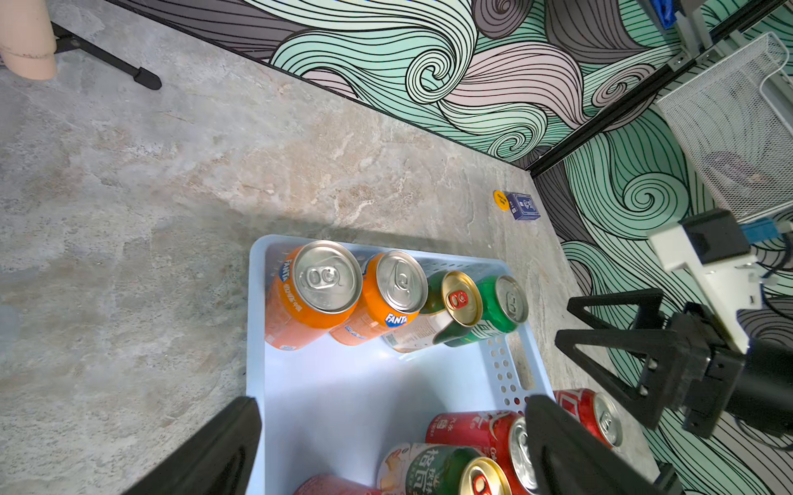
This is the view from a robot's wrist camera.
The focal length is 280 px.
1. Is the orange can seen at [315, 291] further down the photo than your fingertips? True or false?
False
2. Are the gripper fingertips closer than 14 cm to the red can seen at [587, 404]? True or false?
False
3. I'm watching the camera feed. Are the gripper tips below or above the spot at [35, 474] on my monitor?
Above
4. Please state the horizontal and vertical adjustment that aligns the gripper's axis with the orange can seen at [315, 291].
Left 5.4 cm and down 2.4 cm
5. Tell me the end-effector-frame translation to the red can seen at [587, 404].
Right 23.4 cm, down 21.2 cm and forward 15.5 cm
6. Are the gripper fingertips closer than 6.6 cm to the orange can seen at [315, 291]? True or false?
False
